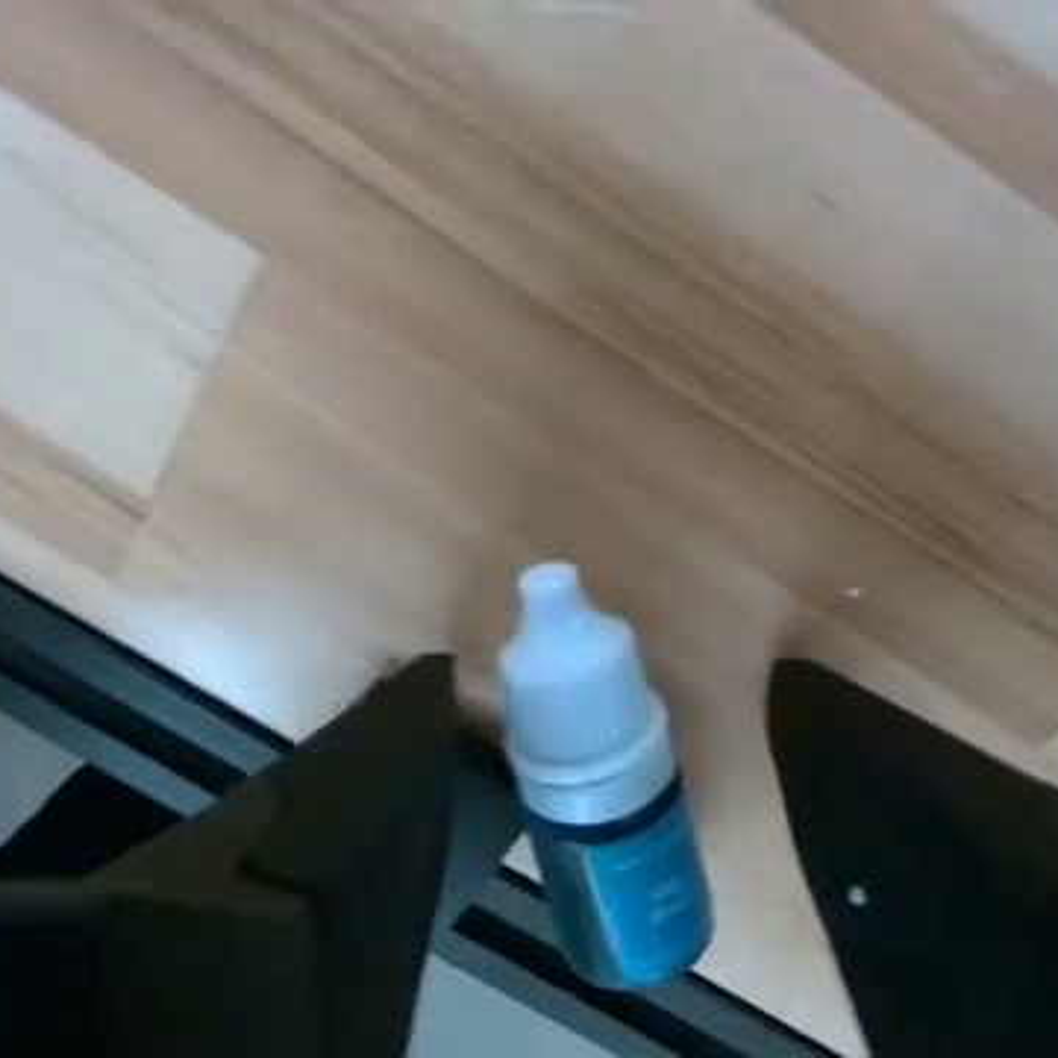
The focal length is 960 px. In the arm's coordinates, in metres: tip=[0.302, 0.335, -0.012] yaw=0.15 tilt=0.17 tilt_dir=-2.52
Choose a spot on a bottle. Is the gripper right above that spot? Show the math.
Bottle: pixel (601, 809)
Spot straight below the gripper: (622, 697)
Offset right in the picture ≈ -0.001 m
Offset up in the picture ≈ -0.001 m
Picture right, in the arm's axes = (cos(yaw), sin(yaw)) = (cos(0.15), sin(0.15)) = (0.989, 0.149)
Picture up, in the arm's axes = (-sin(yaw), cos(yaw)) = (-0.149, 0.989)
Move = offset right * picture right + offset up * picture up = -0.001 * (0.989, 0.149) + (-0.001) * (-0.149, 0.989) = (-0.001, -0.001) m
New position = tip + move = (0.302, 0.335) + (-0.001, -0.001) = (0.301, 0.334) m
Length of the move = sqrt((-0.001)^2 + (-0.001)^2) = 0.001 m
Lined up (within 0.02 m)? 0.001 < 0.02, so yes
